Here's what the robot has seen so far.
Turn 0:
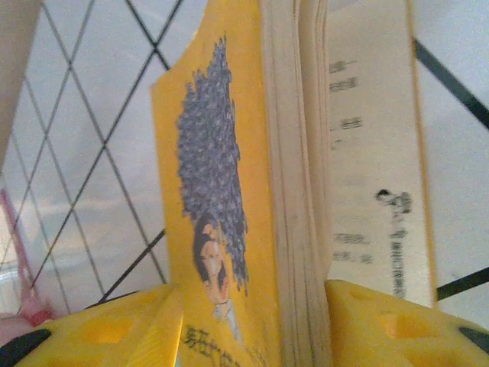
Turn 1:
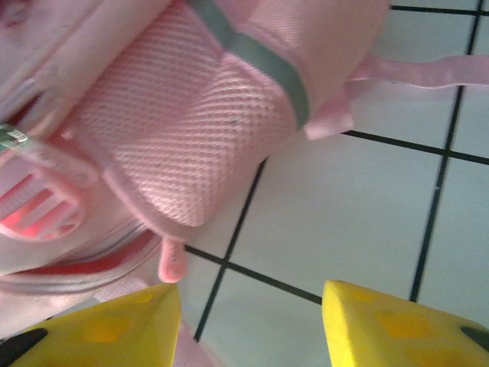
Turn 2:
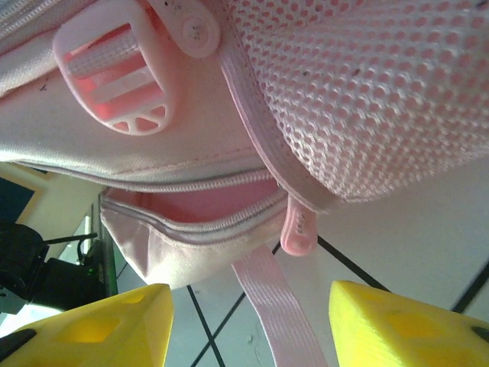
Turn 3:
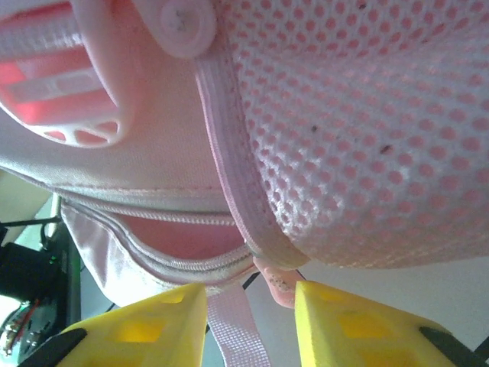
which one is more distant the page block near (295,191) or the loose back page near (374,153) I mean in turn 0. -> The loose back page.
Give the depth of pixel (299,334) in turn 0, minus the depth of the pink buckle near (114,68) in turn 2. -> -2.0 centimeters.
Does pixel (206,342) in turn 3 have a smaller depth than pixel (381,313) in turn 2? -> No.
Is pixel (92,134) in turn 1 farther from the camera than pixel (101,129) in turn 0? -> No.
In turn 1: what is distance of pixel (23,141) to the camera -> ~11.7 centimeters.
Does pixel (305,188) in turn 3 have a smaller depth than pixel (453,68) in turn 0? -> Yes.
